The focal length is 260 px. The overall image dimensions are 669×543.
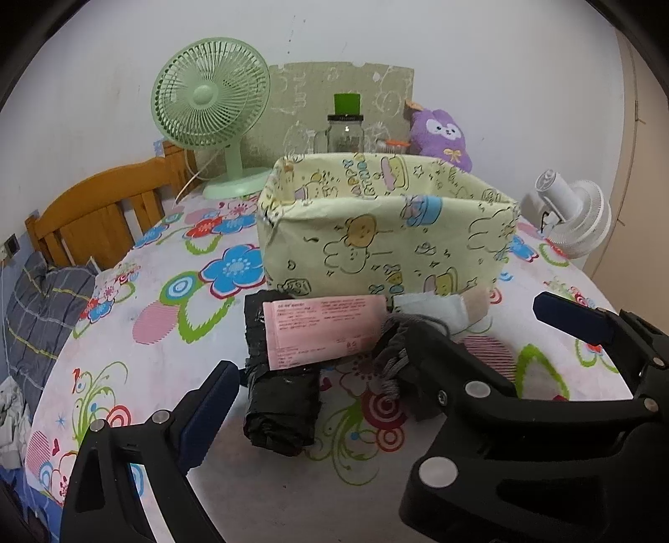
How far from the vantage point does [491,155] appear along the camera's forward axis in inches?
22.97

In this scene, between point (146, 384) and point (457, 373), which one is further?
point (146, 384)

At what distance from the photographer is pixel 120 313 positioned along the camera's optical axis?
208 millimetres

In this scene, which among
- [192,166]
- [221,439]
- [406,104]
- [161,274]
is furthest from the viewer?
[192,166]

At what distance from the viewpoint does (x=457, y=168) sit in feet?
0.766

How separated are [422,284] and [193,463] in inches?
7.20

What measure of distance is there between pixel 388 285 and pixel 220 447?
160 mm

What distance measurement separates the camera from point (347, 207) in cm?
14.0

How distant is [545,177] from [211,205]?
87.0 cm

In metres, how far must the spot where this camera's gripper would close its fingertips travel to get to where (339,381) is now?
0.040

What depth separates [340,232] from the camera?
0.151 metres

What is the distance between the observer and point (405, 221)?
0.497 feet

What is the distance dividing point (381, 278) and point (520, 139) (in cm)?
79.5

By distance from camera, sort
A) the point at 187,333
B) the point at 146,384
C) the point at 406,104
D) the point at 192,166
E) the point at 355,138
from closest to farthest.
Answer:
the point at 146,384 → the point at 187,333 → the point at 355,138 → the point at 406,104 → the point at 192,166

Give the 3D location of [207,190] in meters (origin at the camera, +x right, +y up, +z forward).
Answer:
(-0.270, 0.213, 0.459)

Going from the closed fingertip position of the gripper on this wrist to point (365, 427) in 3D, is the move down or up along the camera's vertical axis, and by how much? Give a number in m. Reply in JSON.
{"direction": "down", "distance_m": 0.046}

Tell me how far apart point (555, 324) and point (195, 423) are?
186 millimetres

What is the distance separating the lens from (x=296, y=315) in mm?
148

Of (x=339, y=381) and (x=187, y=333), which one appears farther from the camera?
(x=187, y=333)

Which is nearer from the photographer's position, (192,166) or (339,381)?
(339,381)

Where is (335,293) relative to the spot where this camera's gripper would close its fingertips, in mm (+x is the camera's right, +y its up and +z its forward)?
(-1, 33, 52)

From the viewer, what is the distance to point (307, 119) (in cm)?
51.7

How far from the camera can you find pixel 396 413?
144mm

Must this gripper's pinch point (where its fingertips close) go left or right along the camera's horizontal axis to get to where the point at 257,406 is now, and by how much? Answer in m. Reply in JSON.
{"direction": "left", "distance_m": 0.040}

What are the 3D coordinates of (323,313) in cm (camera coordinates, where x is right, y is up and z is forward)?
(-0.8, -1.3, 15.7)

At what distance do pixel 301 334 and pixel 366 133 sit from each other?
590 mm

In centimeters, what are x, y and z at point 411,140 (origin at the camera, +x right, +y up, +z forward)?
(17.6, 35.9, 51.5)
